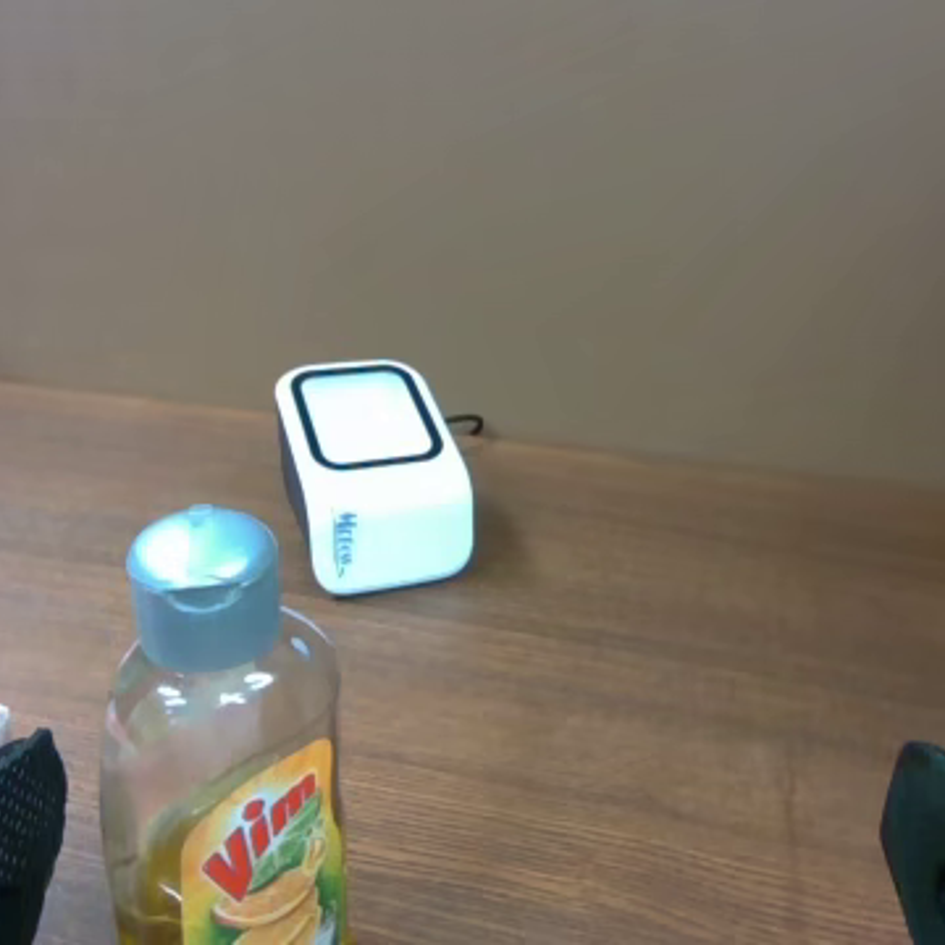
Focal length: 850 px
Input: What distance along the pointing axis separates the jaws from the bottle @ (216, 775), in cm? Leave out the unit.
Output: 7.1
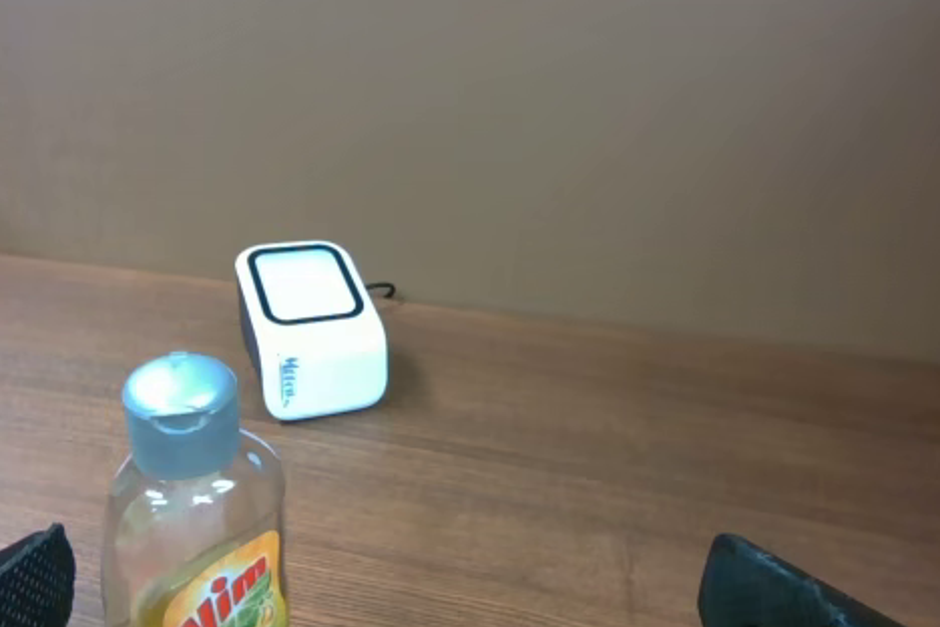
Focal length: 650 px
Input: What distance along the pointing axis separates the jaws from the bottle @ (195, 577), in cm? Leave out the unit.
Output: 7.0
